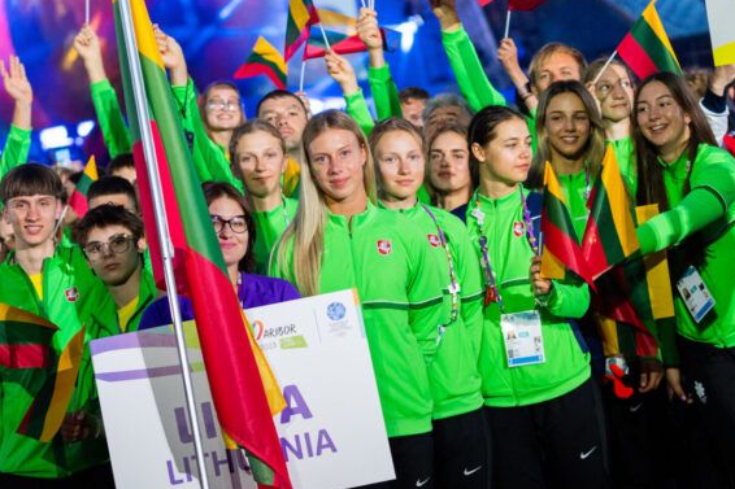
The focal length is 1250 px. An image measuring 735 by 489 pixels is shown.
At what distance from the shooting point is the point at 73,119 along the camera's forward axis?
37.4 ft

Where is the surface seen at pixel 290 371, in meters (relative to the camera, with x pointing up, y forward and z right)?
(-0.36, 3.52, -0.22)

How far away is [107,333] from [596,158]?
6.36 ft

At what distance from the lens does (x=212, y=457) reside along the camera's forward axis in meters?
3.39

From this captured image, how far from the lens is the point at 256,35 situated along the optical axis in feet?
37.8

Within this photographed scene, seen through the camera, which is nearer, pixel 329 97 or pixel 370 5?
pixel 370 5

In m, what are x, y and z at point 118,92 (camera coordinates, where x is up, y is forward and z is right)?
(1.48, 12.01, -2.42)

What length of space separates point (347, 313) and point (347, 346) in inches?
3.8

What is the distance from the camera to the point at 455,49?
5.73 metres

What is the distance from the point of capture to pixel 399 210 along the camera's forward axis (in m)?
4.32

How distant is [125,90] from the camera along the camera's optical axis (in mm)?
3234

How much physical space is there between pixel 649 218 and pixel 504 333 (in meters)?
0.69

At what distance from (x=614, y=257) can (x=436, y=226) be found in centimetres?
63

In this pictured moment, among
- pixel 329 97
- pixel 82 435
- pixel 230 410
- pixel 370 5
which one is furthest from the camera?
pixel 329 97

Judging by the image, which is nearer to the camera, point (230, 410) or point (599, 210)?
point (230, 410)

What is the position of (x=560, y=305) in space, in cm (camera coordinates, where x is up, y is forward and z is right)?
(-21, 432, 66)

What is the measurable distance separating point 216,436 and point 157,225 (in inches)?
26.8

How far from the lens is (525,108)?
20.5 ft

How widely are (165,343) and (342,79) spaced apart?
2.36 meters

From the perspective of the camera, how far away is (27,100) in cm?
588

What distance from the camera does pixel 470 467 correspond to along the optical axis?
421 cm

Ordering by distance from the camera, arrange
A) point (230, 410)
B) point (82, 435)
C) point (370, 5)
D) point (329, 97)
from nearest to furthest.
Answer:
point (230, 410) < point (82, 435) < point (370, 5) < point (329, 97)

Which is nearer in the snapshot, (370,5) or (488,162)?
(488,162)
